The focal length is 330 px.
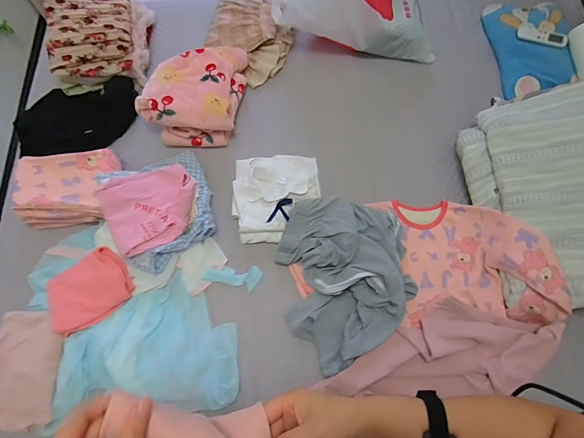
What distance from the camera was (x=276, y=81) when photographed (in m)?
1.090

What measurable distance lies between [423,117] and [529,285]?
0.599 meters

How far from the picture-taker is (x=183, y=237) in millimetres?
873

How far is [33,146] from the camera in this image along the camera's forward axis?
971 millimetres

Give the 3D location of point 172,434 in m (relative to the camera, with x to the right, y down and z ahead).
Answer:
(-0.112, 0.200, 0.303)

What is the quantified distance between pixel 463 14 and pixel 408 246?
88.3cm

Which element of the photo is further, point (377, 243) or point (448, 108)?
point (448, 108)

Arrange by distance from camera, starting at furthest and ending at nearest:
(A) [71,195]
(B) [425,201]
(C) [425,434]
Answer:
(B) [425,201] > (A) [71,195] > (C) [425,434]

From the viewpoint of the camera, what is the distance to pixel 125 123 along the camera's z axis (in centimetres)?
101.9

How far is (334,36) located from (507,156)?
2.045 feet

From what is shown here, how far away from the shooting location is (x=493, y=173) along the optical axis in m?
0.867

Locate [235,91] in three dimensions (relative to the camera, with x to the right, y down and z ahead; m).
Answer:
(-0.174, -0.392, 1.003)

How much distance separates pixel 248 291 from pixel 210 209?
0.253 m

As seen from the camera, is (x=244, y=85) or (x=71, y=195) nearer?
(x=71, y=195)

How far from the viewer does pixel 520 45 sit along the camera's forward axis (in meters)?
1.065

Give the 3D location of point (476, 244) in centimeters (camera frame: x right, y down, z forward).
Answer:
(49.8, 6.8, 87.7)

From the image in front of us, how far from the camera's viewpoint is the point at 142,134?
101.9 cm

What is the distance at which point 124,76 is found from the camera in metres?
1.024

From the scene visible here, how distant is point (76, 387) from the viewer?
2.538ft

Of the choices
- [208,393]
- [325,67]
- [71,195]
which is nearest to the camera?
[208,393]

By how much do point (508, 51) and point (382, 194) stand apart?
65.0 centimetres

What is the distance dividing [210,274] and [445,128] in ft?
2.796
